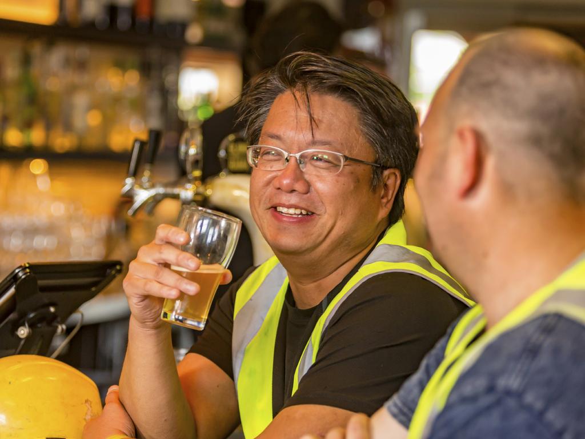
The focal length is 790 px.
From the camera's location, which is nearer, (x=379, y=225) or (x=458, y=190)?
(x=458, y=190)

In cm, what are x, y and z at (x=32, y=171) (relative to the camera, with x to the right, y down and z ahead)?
(-141, -26, 425)

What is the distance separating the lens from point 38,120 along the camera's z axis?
4.19 meters

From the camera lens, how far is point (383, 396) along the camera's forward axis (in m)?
1.29

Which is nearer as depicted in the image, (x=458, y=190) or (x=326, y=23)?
(x=458, y=190)

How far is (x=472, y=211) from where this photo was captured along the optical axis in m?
0.83

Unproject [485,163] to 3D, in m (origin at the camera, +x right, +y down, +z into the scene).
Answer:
(0.20, -0.06, 0.82)

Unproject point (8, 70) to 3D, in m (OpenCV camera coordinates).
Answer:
(-1.48, -0.77, 4.09)

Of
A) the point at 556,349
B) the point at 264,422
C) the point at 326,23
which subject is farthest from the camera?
the point at 326,23

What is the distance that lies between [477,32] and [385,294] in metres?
4.63

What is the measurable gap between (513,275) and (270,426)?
636mm

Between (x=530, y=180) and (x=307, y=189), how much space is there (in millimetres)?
797

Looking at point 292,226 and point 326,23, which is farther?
point 326,23

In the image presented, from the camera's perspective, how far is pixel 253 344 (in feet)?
5.65

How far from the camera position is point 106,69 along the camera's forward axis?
4633 mm

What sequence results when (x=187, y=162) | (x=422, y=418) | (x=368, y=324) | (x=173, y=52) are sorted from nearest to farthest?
(x=422, y=418) < (x=368, y=324) < (x=187, y=162) < (x=173, y=52)

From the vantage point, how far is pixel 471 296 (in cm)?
163

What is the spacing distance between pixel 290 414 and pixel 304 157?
0.53 m

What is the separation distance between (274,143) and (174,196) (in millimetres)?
485

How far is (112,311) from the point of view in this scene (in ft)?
12.3

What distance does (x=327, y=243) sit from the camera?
5.17 feet

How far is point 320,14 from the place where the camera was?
3.00 m

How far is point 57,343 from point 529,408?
3258mm
